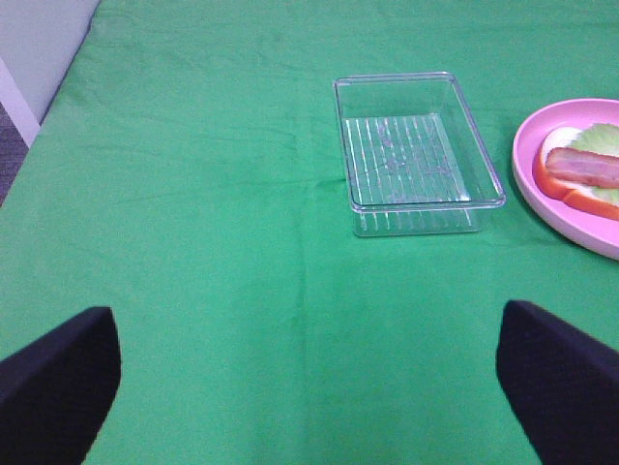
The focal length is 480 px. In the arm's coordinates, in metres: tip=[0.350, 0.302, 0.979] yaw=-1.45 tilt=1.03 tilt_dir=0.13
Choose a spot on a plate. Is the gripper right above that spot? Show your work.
Plate: pixel (596, 232)
Where the gripper would land: below the image
Offset right in the image ≈ 0.266 m
Offset up in the image ≈ 0.204 m
Image right, in the arm's axes = (cos(yaw), sin(yaw)) = (cos(-1.45), sin(-1.45)) = (0.121, -0.993)
Image up, in the arm's axes = (-sin(yaw), cos(yaw)) = (0.993, 0.121)
Move = offset right × image right + offset up × image up = 0.266 × (0.121, -0.993) + 0.204 × (0.993, 0.121) = (0.235, -0.239) m
New position = tip + move = (0.350, 0.302) + (0.235, -0.239) = (0.585, 0.063) m
Distance to move = √(0.235² + (-0.239)²) = 0.335 m
Lined up (within 0.02 m)? 0.335 ≥ 0.02, so no
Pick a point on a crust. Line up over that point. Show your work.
Crust: pixel (548, 184)
Where the gripper would land: below the image
Offset right in the image ≈ 0.236 m
Offset up in the image ≈ 0.255 m
Image right, in the arm's axes = (cos(yaw), sin(yaw)) = (cos(-1.45), sin(-1.45)) = (0.121, -0.993)
Image up, in the arm's axes = (-sin(yaw), cos(yaw)) = (0.993, 0.121)
Move = offset right × image right + offset up × image up = 0.236 × (0.121, -0.993) + 0.255 × (0.993, 0.121) = (0.282, -0.203) m
New position = tip + move = (0.350, 0.302) + (0.282, -0.203) = (0.632, 0.099) m
Distance to move = √(0.282² + (-0.203)²) = 0.347 m
Already lined up (within 0.02 m)? 0.347 ≥ 0.02, so no
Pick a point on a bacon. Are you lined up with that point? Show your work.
Bacon: pixel (583, 167)
Where the gripper would land: below the image
Offset right in the image ≈ 0.254 m
Offset up in the image ≈ 0.252 m
Image right, in the arm's axes = (cos(yaw), sin(yaw)) = (cos(-1.45), sin(-1.45)) = (0.121, -0.993)
Image up, in the arm's axes = (-sin(yaw), cos(yaw)) = (0.993, 0.121)
Move = offset right × image right + offset up × image up = 0.254 × (0.121, -0.993) + 0.252 × (0.993, 0.121) = (0.281, -0.222) m
New position = tip + move = (0.350, 0.302) + (0.281, -0.222) = (0.631, 0.080) m
Distance to move = √(0.281² + (-0.222)²) = 0.358 m
Lined up (within 0.02 m)? 0.358 ≥ 0.02, so no
